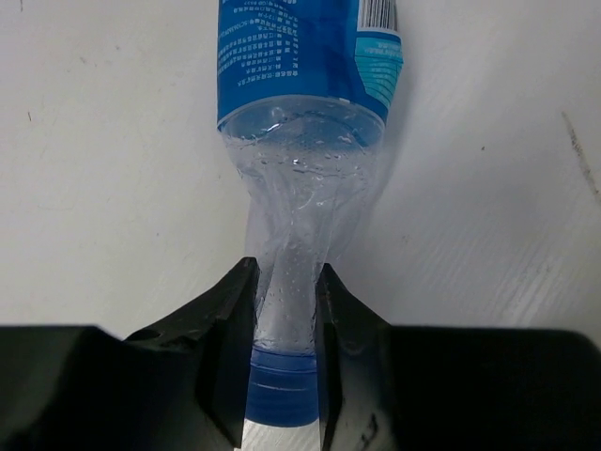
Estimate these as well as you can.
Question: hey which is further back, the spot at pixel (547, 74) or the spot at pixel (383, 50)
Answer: spot at pixel (547, 74)

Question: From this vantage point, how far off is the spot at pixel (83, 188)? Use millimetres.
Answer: 203

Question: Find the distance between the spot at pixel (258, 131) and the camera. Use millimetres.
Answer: 139

